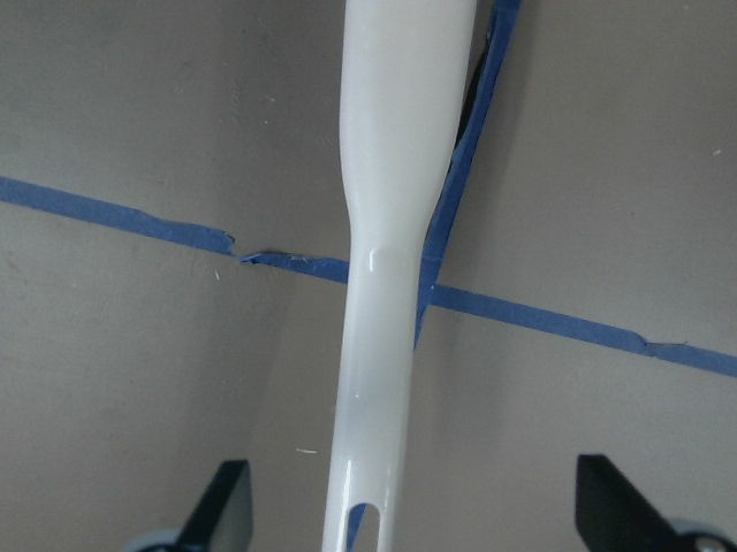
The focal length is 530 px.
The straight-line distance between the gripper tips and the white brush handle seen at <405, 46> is 12.6 cm.
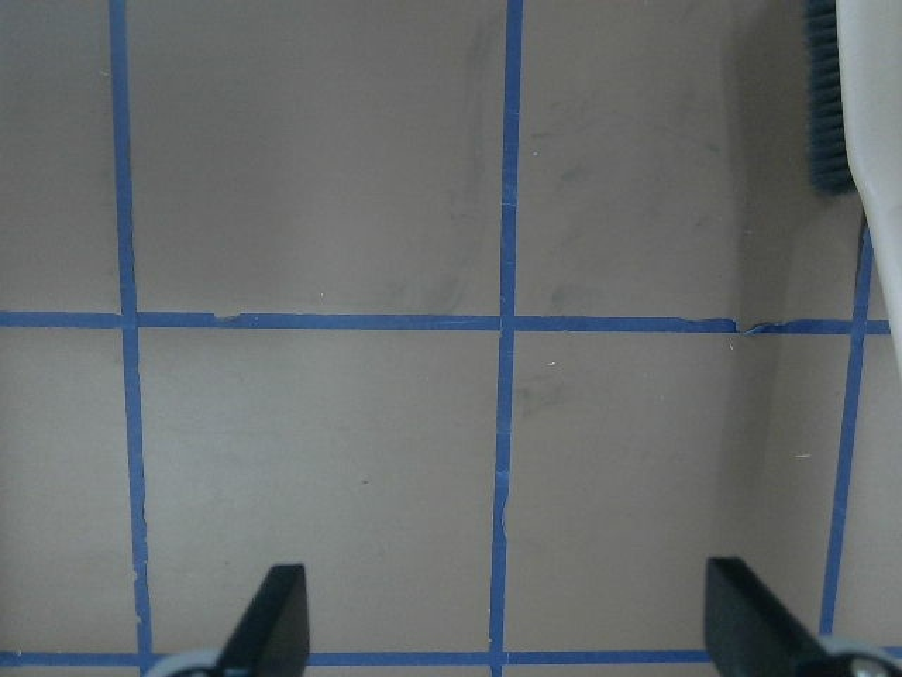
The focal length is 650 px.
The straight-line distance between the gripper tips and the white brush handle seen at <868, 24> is 37.6 cm.
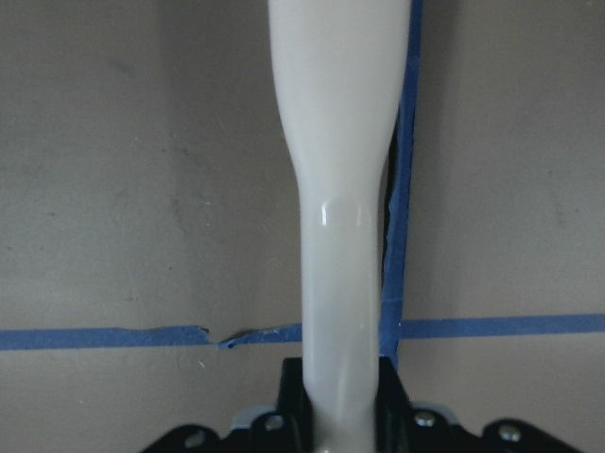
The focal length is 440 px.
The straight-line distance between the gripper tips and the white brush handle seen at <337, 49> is 11.5 cm.
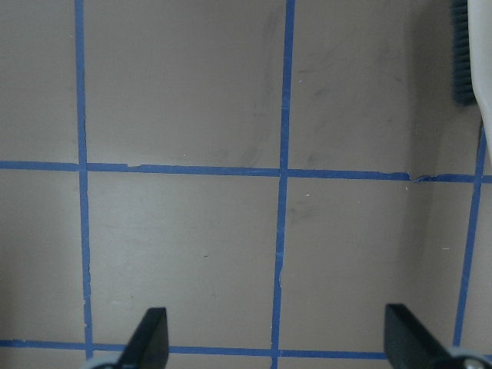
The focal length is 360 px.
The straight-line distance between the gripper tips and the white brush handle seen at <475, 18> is 37.2 cm.
